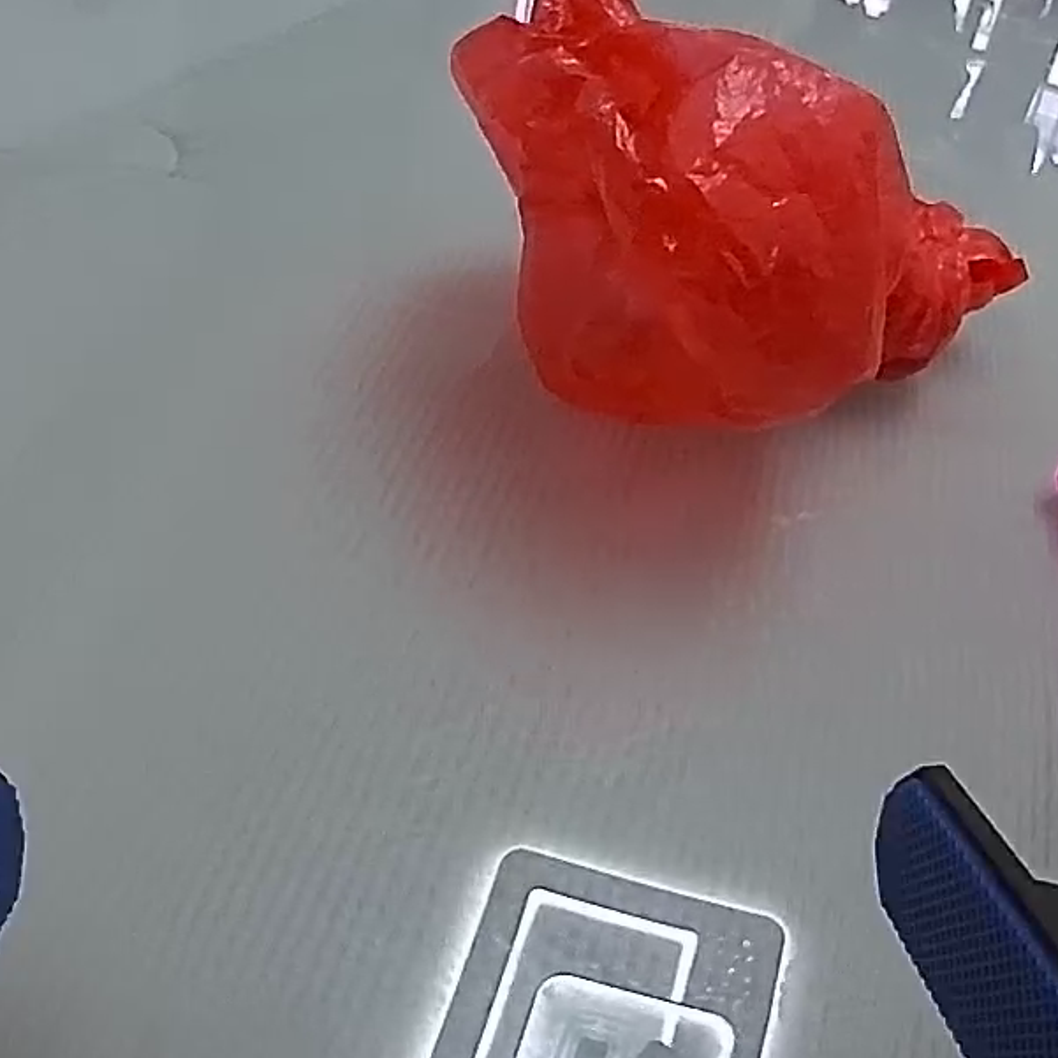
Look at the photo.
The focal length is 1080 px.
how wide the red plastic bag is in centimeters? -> Somewhere near 8.5 cm.
